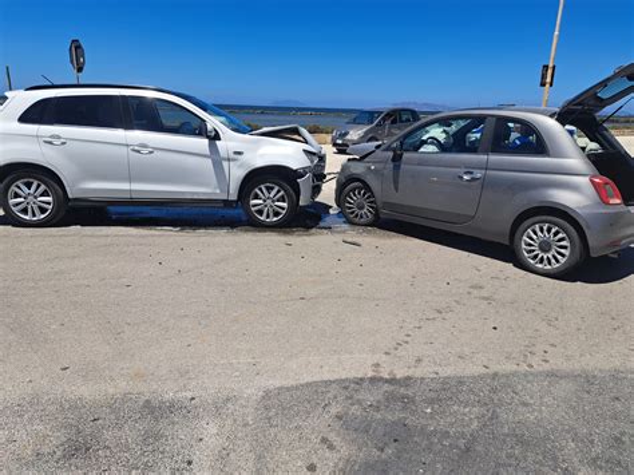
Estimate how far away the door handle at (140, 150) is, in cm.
658.6
